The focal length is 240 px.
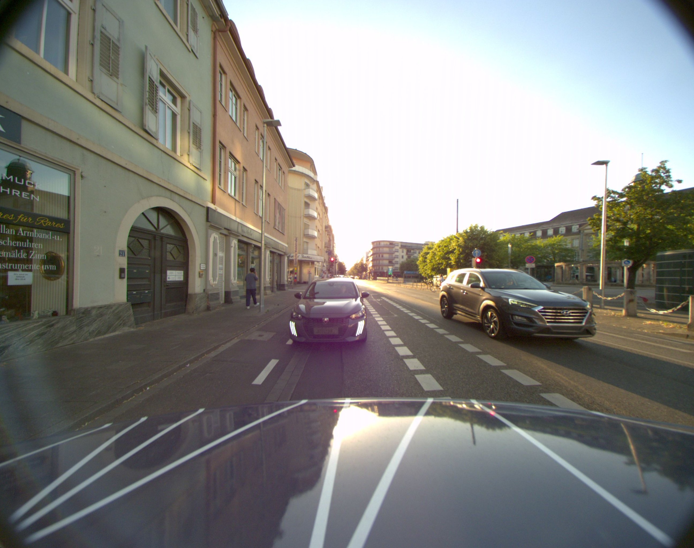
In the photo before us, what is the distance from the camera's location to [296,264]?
104 ft

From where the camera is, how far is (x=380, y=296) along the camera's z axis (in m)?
17.6

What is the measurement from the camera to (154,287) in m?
6.92

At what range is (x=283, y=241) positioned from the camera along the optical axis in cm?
1987

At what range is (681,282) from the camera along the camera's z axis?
10.6 metres

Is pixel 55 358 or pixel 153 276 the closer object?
pixel 55 358

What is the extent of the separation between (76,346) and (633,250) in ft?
77.8

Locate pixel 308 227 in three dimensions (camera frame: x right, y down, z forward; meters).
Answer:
(-6.14, -7.52, 37.45)

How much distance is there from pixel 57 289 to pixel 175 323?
3089mm

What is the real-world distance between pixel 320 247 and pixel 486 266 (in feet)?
96.8

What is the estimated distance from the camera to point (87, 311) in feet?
16.1

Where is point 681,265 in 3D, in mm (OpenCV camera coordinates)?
(14433, -497, 10569)

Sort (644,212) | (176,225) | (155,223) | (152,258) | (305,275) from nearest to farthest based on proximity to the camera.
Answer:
(152,258) < (176,225) < (155,223) < (644,212) < (305,275)

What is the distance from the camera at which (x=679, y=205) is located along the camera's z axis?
41.9 feet

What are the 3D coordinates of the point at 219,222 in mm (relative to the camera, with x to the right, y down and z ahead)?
(-5126, -2157, 9729)

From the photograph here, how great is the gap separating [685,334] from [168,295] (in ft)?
50.2

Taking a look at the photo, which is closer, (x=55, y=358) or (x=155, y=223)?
(x=55, y=358)

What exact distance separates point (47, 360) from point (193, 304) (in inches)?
160

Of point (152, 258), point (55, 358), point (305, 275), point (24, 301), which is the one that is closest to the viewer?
point (55, 358)

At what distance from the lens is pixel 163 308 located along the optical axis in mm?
7292

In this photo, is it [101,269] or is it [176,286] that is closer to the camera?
[101,269]

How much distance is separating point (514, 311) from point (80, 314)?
28.7ft

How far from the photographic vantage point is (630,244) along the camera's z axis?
50.6 feet
